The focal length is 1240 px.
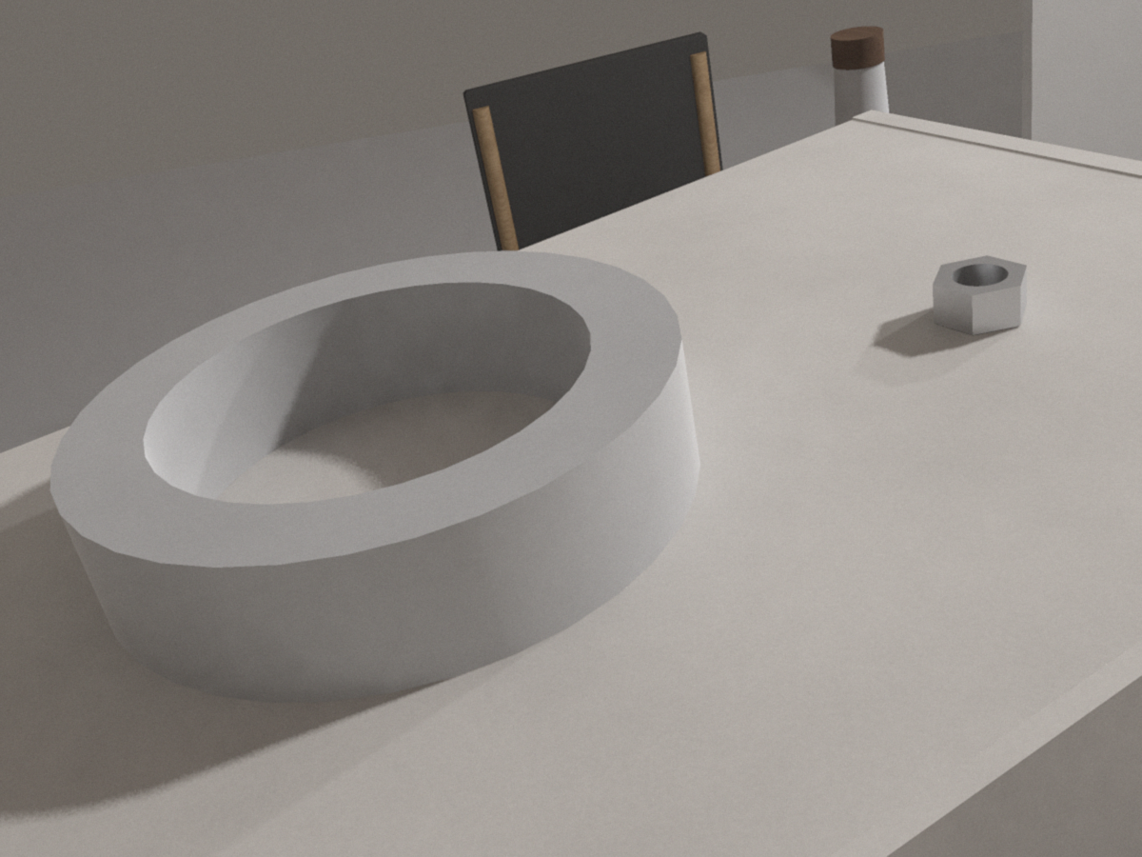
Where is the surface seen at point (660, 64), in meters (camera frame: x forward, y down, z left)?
(2.071, -0.607, -0.150)

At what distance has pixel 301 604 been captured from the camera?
16.7 cm

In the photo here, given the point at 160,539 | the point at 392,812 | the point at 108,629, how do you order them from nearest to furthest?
the point at 392,812, the point at 160,539, the point at 108,629

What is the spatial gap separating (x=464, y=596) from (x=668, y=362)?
5.1 cm

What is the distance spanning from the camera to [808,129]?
426.0 centimetres

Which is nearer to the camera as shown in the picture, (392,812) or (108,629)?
(392,812)

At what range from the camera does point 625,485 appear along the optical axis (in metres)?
0.181

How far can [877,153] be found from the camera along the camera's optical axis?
332 millimetres

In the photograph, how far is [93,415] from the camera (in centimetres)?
21.5

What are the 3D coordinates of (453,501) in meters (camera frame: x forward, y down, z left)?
(0.170, 0.010, 0.016)

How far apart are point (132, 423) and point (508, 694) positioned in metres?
0.085

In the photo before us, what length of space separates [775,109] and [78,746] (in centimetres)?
459.1

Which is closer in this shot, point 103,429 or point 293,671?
point 293,671

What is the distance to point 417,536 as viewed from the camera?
16.3 cm

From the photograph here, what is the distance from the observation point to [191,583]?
0.169 metres

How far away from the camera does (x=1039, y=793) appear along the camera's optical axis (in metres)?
0.149

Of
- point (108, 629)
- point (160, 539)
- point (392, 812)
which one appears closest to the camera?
point (392, 812)

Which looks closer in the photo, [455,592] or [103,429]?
[455,592]

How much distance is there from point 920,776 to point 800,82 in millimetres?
4911

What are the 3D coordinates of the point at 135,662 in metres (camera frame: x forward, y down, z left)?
(0.191, 0.036, 0.067)

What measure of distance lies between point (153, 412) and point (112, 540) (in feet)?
0.132

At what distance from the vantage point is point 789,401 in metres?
0.226
